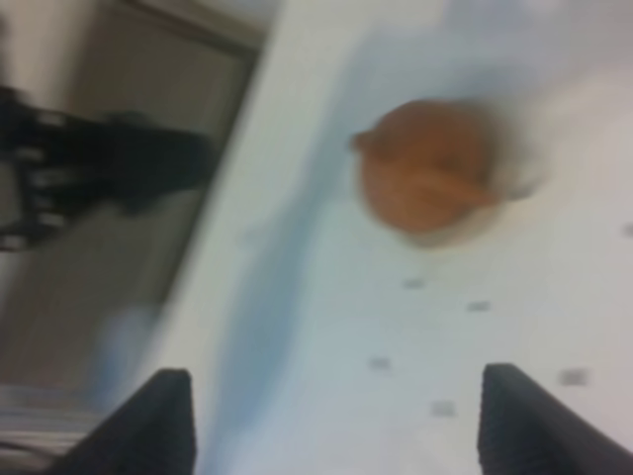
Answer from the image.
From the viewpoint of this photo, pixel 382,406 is 379 millimeters away.
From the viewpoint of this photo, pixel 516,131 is 341 millimeters away.
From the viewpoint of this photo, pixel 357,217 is 444 millimeters away.
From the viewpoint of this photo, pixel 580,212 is 299 millimeters away.
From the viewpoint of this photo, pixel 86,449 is 87 millimeters away.
